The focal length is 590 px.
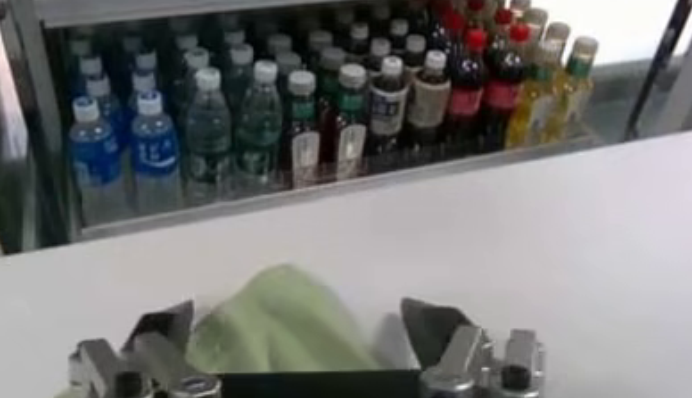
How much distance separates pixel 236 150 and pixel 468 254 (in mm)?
643

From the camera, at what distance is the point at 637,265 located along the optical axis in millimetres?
272

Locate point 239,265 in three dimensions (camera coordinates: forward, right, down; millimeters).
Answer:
(242, -45, 27)

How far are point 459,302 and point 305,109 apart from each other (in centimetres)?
65.5

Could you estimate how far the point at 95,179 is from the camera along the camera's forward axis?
780 mm

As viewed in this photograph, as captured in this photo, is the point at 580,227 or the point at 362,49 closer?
the point at 580,227

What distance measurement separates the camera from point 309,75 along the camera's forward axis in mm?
856

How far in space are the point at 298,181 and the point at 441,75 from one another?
277mm

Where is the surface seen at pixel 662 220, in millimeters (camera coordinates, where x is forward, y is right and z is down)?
(299, 151, 10)

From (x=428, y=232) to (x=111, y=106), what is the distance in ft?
2.117

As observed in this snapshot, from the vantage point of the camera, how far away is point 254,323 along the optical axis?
0.226m

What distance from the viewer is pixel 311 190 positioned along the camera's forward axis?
0.912 metres

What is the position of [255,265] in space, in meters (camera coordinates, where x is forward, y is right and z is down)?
(0.243, -0.038, 0.027)

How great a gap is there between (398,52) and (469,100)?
0.465 feet

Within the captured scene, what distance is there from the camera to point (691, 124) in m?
0.936

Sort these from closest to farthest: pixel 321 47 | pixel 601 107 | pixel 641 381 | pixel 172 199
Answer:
1. pixel 641 381
2. pixel 172 199
3. pixel 321 47
4. pixel 601 107

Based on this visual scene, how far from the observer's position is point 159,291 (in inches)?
8.89

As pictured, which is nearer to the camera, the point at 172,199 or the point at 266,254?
the point at 266,254

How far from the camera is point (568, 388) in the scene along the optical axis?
21.8 cm

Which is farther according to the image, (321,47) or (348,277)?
(321,47)

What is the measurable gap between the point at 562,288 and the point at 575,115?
0.904m

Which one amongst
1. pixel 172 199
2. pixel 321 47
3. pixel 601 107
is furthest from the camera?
pixel 601 107

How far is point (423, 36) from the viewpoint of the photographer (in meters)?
1.018
